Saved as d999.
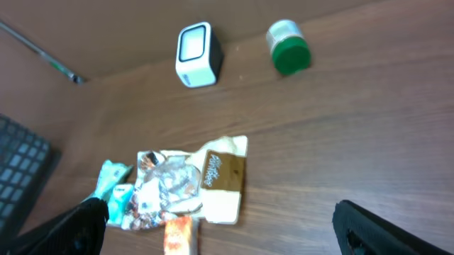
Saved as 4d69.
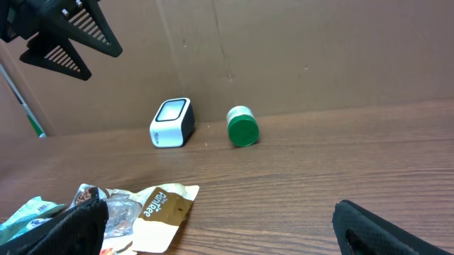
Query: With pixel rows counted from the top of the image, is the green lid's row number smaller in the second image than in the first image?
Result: no
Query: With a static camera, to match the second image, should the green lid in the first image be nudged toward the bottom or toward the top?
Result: toward the bottom
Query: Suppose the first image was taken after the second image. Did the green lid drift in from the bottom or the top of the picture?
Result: the bottom
